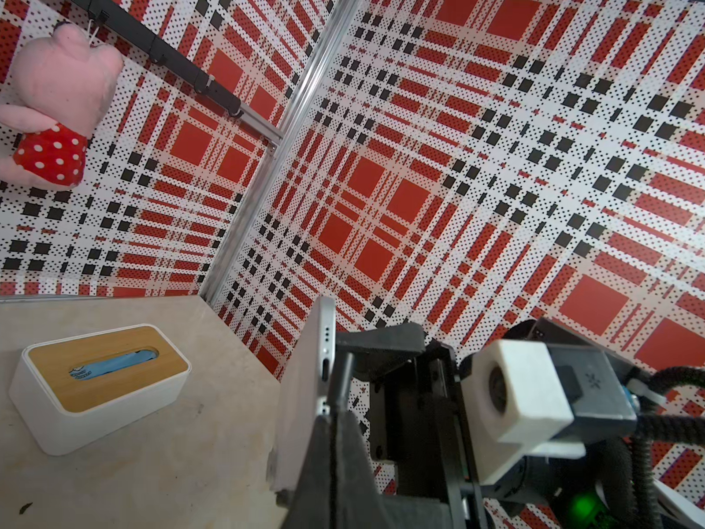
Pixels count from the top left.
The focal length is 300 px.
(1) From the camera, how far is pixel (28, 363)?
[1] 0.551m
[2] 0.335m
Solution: 2
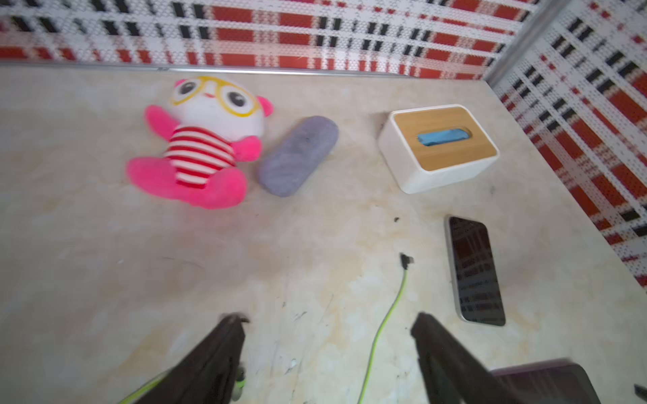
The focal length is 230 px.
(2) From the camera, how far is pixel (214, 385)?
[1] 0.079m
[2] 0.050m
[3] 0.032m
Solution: 1
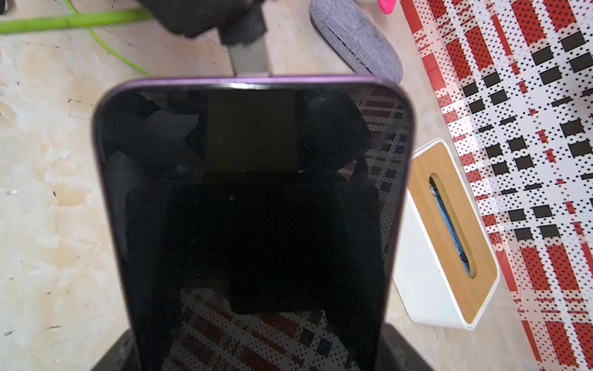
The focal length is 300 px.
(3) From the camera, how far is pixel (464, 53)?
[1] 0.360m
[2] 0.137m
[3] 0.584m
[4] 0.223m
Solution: 3
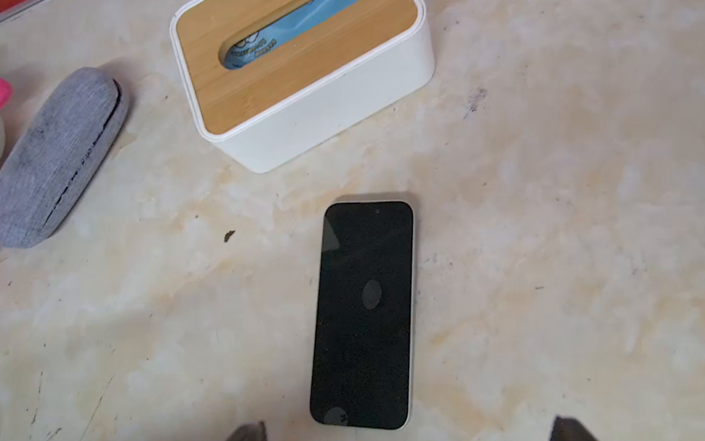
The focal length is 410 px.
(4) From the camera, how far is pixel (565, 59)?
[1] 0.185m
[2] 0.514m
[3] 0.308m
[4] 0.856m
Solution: 3
